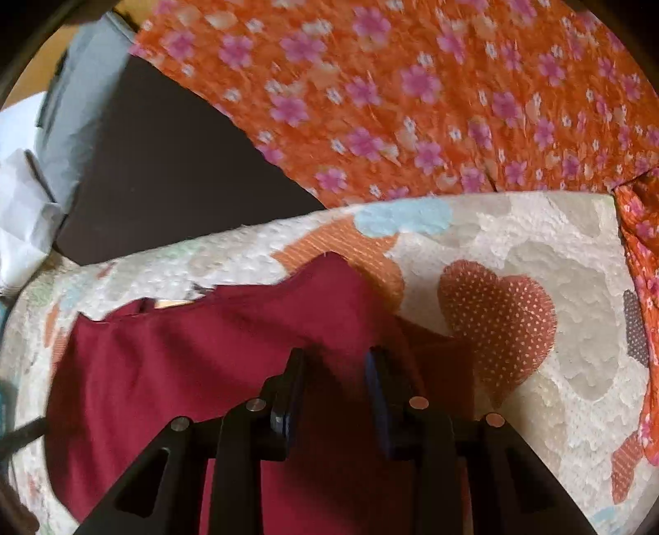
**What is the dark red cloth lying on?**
A pale quilted cover with a heart pattern

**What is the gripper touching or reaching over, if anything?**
Its black jaws are at the dark red cloth, though it isn't clear whether they are gripping it.

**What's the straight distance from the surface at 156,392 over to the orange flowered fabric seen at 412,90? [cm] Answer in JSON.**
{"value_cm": 28.5}

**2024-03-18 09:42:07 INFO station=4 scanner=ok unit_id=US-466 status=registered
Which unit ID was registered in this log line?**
US-466

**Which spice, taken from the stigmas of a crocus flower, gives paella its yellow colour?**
Saffron

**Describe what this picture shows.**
A black two-jawed gripper is over a dark red cloth on a pale quilted cover with hearts, with orange floral fabric and a dark grey item behind.

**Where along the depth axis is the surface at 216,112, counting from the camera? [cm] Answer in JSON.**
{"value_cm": 17.0}

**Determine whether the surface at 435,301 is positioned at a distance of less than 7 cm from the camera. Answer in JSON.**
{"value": false}

